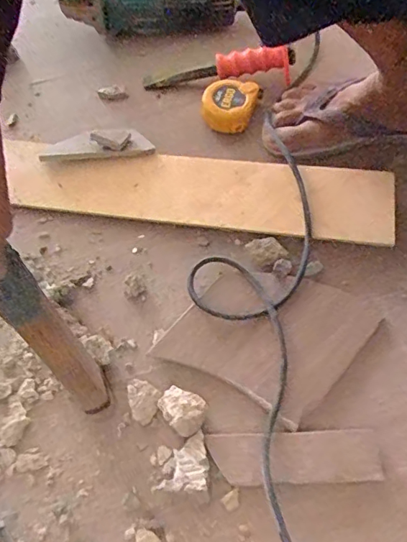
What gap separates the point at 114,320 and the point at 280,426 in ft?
0.62

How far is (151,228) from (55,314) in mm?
210

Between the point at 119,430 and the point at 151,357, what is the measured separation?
0.07 meters

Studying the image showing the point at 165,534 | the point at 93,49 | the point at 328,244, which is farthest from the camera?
the point at 93,49

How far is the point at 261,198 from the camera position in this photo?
53.7cm

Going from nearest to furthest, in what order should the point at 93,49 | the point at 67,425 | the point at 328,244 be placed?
the point at 67,425
the point at 328,244
the point at 93,49

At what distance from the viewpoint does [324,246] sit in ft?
1.65

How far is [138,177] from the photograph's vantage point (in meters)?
0.55

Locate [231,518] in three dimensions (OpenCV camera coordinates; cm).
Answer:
(2.2, 20.2, 40.4)

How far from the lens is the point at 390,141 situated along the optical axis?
0.56m

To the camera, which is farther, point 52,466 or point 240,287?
point 240,287

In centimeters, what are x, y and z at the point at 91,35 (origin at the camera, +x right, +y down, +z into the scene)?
(-16.1, -34.0, 68.4)

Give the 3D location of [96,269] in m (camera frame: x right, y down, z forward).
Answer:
(-0.114, -0.001, 0.514)

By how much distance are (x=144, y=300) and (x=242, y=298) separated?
10.0cm

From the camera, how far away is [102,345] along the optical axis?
456 mm

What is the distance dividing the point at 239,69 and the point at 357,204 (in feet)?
0.80

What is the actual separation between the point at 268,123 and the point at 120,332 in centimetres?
30.9

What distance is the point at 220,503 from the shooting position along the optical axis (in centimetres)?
40.9

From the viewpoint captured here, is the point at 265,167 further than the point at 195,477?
Yes

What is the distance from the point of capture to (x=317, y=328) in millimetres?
471

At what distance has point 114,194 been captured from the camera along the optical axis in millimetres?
547

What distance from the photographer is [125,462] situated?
43.4 centimetres
